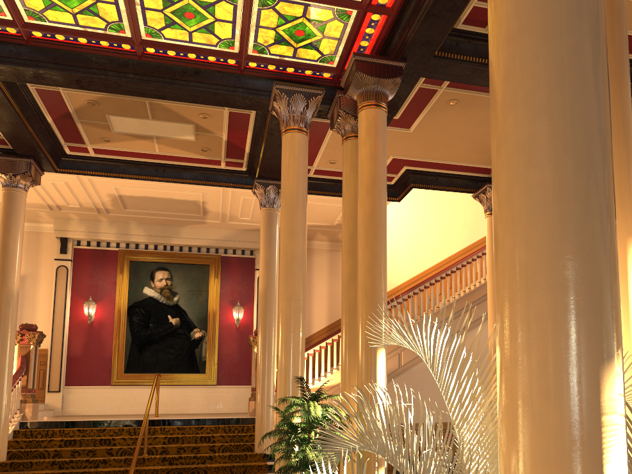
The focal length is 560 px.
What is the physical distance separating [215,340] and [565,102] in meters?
13.7

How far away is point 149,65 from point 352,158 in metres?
2.83

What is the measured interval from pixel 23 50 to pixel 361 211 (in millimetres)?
4551

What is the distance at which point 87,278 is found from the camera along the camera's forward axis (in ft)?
47.5

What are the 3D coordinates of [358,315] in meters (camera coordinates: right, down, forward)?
(0.51, 0.90, 6.39)

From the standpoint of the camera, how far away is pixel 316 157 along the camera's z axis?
413 inches

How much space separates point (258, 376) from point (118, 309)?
6010 mm

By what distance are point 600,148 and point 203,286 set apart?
549 inches

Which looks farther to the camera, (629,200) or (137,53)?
(137,53)

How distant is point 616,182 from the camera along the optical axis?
8.39 feet

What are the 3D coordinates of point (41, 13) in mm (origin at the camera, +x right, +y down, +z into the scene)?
(-3072, -2432, 7011)

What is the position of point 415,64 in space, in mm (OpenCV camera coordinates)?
(1190, -2064, 7144)

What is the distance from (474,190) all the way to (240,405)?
7.93 m

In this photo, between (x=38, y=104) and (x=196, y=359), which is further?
(x=196, y=359)

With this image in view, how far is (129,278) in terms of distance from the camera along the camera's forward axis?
1465 cm

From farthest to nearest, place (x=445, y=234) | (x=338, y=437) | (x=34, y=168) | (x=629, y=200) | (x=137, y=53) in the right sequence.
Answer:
(x=445, y=234), (x=34, y=168), (x=137, y=53), (x=629, y=200), (x=338, y=437)

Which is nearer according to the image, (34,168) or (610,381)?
(610,381)

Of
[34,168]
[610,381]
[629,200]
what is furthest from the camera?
[34,168]

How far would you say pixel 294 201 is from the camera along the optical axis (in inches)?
290

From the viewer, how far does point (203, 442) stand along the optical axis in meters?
9.76

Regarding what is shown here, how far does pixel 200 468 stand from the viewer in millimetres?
8827

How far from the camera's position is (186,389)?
46.3 ft

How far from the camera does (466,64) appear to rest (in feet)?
23.3
